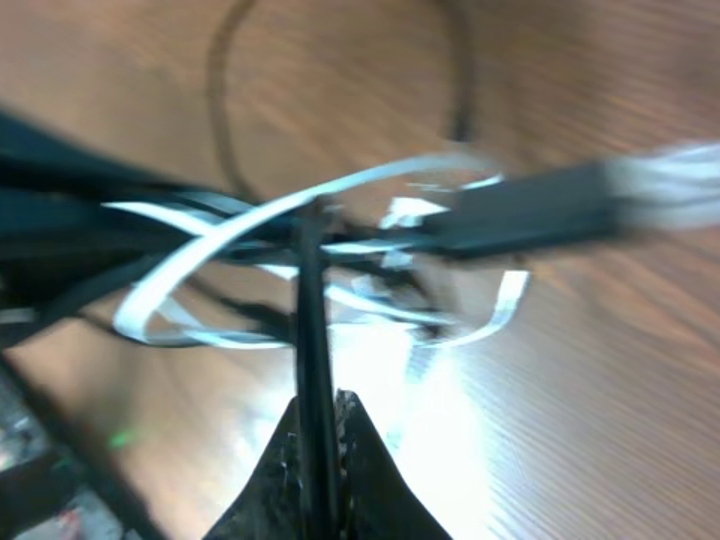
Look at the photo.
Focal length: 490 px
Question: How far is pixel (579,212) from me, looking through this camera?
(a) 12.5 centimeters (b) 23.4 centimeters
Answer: a

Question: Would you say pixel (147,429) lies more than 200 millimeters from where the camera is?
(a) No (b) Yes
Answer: b

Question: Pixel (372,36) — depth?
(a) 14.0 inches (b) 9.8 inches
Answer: a

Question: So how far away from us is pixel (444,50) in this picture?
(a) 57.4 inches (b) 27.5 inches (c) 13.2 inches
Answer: c

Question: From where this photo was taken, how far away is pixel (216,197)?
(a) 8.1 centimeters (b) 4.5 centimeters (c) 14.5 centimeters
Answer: c

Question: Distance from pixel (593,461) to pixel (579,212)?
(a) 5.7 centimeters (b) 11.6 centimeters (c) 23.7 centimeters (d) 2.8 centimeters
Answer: c

